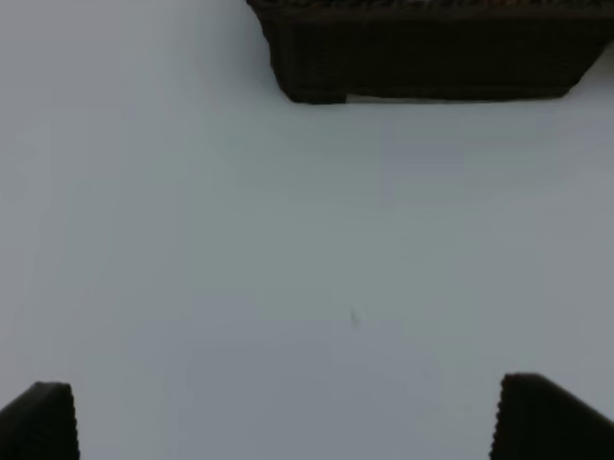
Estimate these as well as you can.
Query: How far to go forward till I'm level with the brown basket at (427, 61)? Tell me briefly.
Result: Roughly 15.8 inches.
Query: For the brown basket at (427, 61), what's the left/right correction for the gripper? Tell me briefly.
Result: 4.6 inches to the right.
